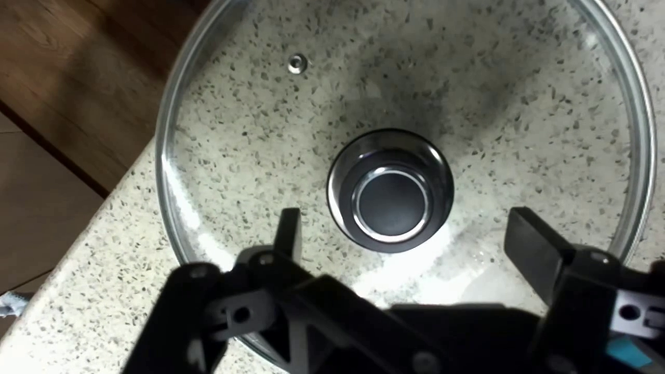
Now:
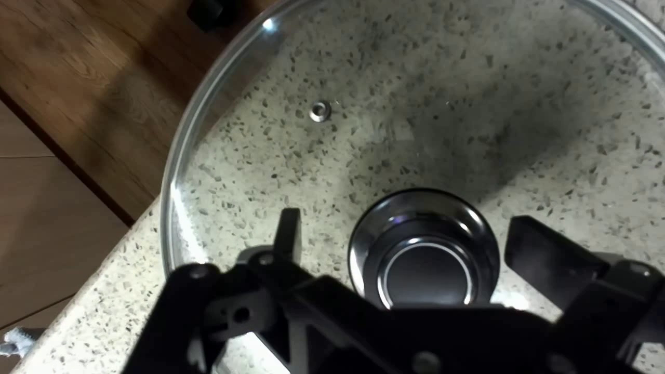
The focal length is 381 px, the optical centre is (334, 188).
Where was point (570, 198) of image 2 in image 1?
[499, 143]
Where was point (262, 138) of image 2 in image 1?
[231, 99]
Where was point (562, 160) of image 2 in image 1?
[492, 110]
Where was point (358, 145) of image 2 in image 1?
[318, 103]
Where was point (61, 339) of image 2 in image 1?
[58, 291]
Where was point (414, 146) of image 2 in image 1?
[367, 102]
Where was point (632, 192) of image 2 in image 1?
[548, 136]
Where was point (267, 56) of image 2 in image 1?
[234, 23]
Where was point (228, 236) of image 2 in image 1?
[206, 190]
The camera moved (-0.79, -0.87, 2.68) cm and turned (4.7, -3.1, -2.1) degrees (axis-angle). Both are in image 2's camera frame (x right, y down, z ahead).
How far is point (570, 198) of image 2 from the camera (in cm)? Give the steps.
Match in image 1: (499, 143)
Lens distortion: small
Without the rotation = (499, 143) rotated by (-4.7, 3.1, 2.1) degrees = (524, 180)
Disparity in x = 524 - 570 = -46 px
Pixels from centre = 524 - 334 = 190 px
Depth = (focal length * move right - pixels from centre * move ahead) / disparity = (381 * (-0.79) - 190 * 2.68) / (-46) = (-300.99 - 509.2) / (-46) = -810.19 / (-46) = 17.6 cm
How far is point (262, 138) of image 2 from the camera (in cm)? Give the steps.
Match in image 1: (231, 99)
Lens distortion: small
Without the rotation = (231, 99) rotated by (-4.7, 3.1, 2.1) degrees = (257, 129)
Disparity in y = 129 - 138 = -9 px, too small to triangulate
Depth ~ 19.6 cm
